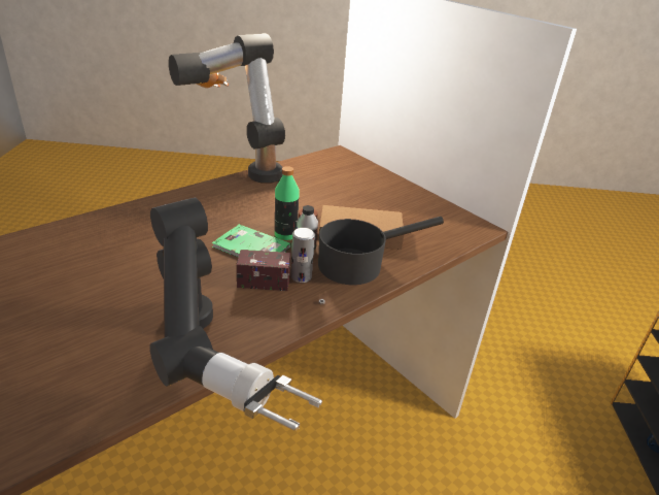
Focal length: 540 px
1. Find the distance between the can @ (302, 255) and the bottle @ (286, 205). In m, please.
0.21 meters.
2. What depth does the camera see the bottle @ (286, 205) at? In m, please.
1.44 meters.
3. Now determine: the book @ (248, 241) or the spot at (451, 276), which is farther from the camera?
The spot at (451, 276).
